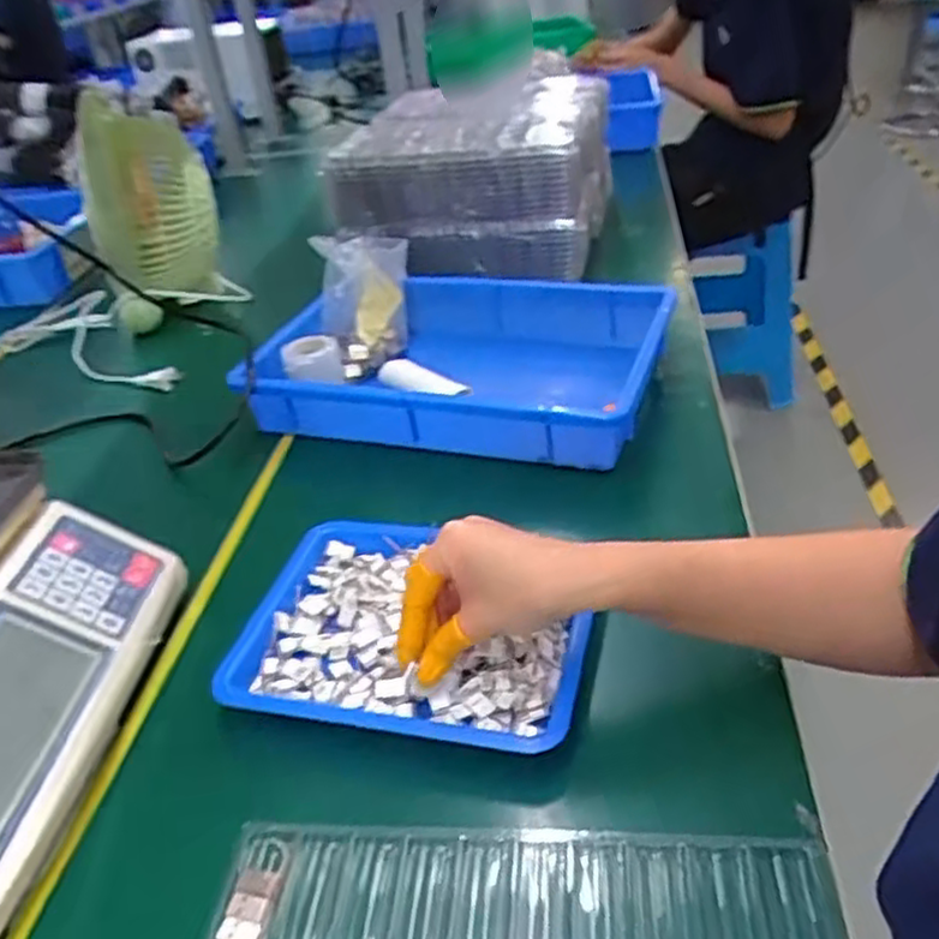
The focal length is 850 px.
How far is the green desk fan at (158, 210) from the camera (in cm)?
103.1
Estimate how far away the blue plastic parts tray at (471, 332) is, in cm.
80.7
